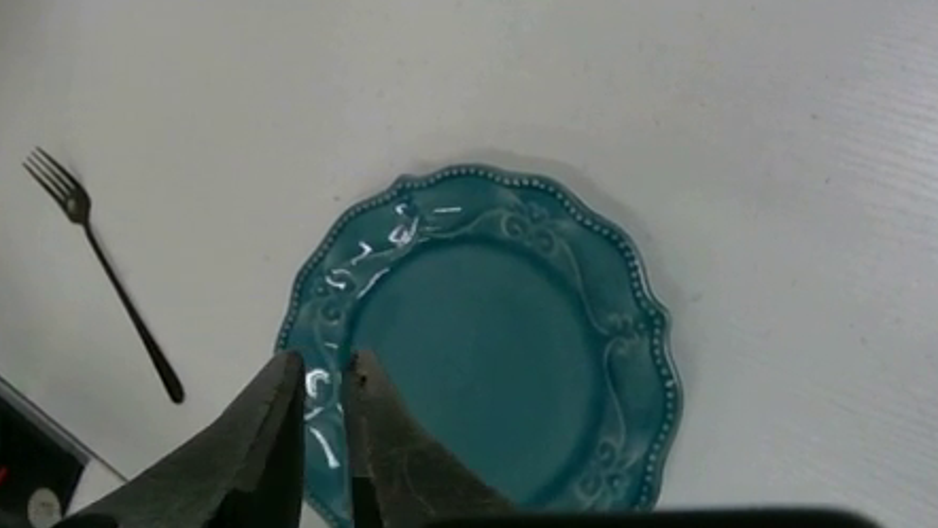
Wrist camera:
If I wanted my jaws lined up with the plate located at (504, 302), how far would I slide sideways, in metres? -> 0.077 metres right
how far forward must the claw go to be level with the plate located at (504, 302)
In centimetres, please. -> 15.9 centimetres
